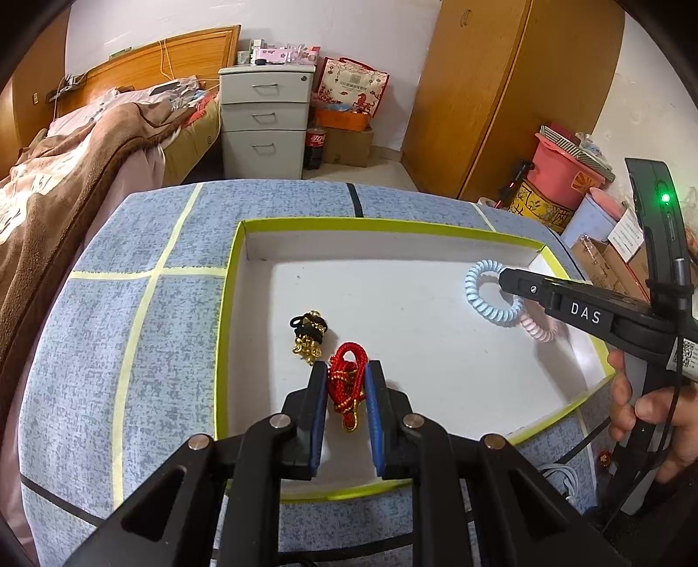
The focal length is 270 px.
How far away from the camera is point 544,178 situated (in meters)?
0.705

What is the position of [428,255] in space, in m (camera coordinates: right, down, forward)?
(0.065, -0.035, 0.199)

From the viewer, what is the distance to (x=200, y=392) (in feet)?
0.383

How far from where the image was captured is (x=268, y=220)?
0.156m

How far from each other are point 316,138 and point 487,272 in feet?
4.111

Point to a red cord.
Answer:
(347, 380)

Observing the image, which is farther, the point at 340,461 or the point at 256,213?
the point at 256,213

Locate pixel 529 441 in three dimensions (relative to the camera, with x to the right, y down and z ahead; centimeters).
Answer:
(11.7, 9.0, 12.3)

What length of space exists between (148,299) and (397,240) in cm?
17.6

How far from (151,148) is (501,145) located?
1.137m

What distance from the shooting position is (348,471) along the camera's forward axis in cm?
10.7

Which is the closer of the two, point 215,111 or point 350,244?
point 350,244

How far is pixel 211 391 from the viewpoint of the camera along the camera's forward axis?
4.66 inches

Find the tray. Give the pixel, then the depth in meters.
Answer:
(244, 279), 0.156 meters

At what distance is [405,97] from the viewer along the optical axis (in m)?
1.233

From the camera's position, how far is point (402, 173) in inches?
57.70

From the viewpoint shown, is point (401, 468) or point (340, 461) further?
point (340, 461)

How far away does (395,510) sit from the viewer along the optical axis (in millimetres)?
96

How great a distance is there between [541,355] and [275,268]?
0.210m
